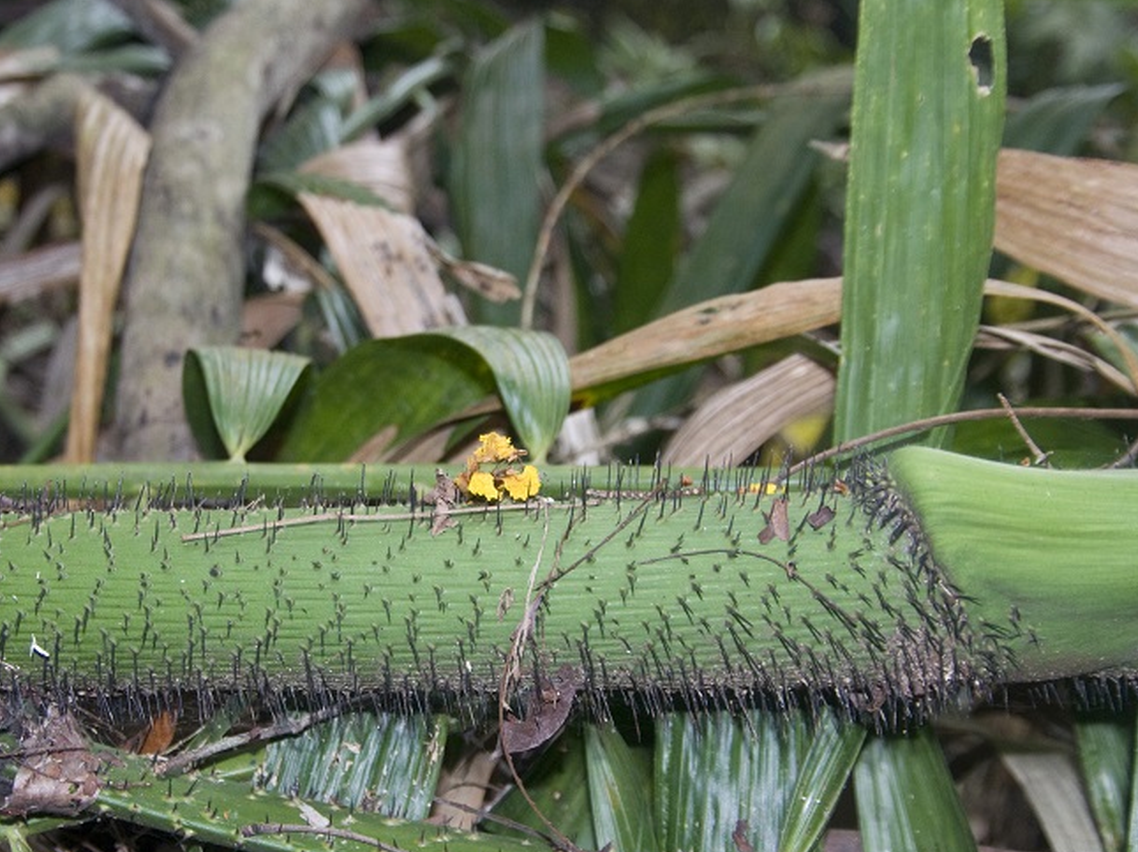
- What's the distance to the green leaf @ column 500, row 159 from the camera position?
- ~40.9 cm
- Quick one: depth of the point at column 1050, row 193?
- ~29.1 cm
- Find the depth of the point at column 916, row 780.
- ~27.6 cm
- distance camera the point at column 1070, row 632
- ~24.0 cm
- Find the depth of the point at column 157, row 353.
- ~34.1 cm
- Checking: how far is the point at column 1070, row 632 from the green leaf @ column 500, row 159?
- ~21.6 cm
